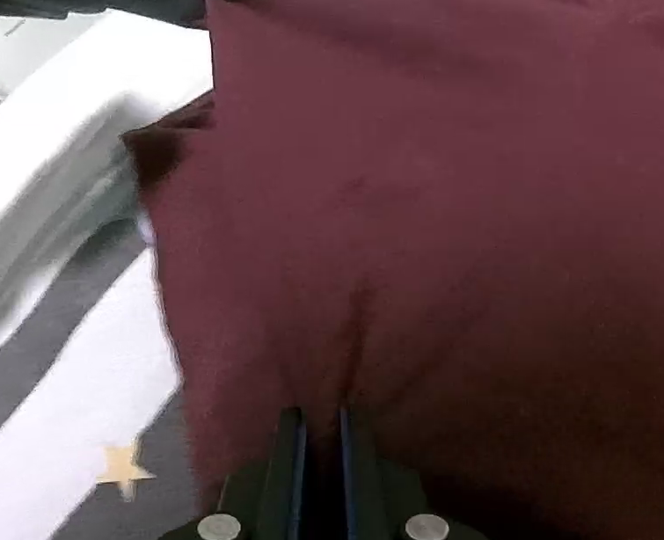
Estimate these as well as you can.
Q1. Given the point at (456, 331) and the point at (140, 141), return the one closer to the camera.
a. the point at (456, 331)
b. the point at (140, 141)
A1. a

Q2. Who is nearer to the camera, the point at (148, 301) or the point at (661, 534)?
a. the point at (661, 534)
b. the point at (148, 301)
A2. a

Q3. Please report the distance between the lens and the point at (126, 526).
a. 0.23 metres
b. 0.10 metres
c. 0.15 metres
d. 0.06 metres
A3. c

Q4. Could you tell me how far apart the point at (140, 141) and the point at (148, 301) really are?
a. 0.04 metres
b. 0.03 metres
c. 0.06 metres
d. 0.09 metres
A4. d

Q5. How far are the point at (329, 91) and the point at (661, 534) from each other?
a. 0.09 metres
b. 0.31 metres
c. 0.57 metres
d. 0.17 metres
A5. d

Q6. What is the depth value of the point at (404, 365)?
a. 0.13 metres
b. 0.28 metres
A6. a

